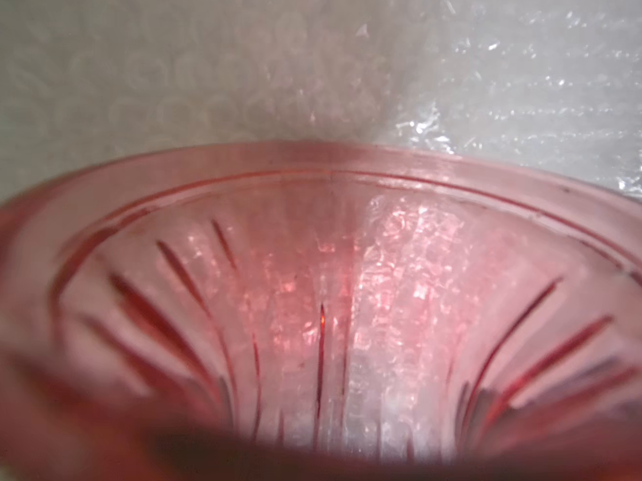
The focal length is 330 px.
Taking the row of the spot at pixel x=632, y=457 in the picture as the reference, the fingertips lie above it.
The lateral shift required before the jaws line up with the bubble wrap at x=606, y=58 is 3.8 in right.
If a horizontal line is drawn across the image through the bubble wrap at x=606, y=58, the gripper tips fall below it.
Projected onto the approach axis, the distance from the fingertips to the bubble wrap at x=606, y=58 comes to 2.7 in.
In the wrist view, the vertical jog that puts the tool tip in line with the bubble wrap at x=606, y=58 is 3.3 in up.
